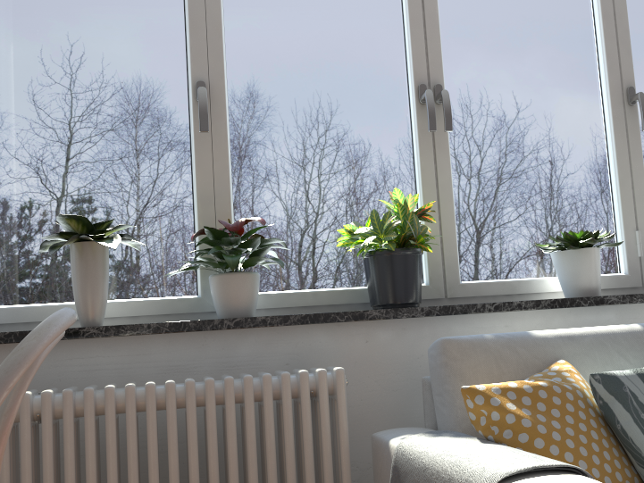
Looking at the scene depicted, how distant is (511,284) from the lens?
8.91 ft

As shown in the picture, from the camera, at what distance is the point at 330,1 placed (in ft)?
9.07

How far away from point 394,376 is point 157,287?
0.80 meters

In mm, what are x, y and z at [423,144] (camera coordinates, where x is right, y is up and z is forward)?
(352, 336, 2721)

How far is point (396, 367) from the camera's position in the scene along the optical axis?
2379 millimetres

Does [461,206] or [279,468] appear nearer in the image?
[279,468]

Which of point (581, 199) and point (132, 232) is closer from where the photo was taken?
point (132, 232)

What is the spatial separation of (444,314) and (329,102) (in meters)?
0.84

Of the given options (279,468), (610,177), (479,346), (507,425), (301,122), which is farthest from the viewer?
(610,177)

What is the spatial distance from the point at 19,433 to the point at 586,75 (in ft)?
7.42

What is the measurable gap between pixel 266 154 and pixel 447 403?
106 centimetres

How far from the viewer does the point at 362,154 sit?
2714 mm

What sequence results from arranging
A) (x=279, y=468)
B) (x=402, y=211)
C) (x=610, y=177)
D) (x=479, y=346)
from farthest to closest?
(x=610, y=177) > (x=402, y=211) > (x=279, y=468) > (x=479, y=346)

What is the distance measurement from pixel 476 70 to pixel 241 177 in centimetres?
94

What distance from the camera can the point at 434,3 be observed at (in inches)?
110

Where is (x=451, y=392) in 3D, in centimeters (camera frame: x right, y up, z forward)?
(34, -39, 205)

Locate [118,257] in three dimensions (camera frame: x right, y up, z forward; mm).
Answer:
(-636, -51, 2514)

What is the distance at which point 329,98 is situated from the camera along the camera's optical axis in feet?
8.91

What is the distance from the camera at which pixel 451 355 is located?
2.08m

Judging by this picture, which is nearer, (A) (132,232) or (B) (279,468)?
(B) (279,468)

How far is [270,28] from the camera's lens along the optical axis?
2.71 m

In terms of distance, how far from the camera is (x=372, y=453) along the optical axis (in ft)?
7.65

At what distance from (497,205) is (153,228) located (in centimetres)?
119
